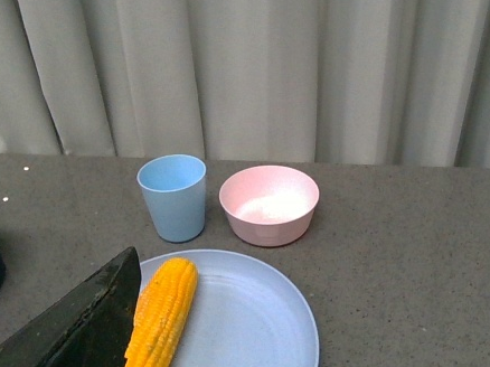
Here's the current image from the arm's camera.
Input: If the gripper sweeps from the far right of the camera view to the far left, does it pass the corn @ (165, 299) after or before passing its current position?
A: after
B: before
Output: A
Input: Looking at a transparency of this image from its reverse side, is the corn @ (165, 299) to the left or right?
A: right
B: left
Output: A
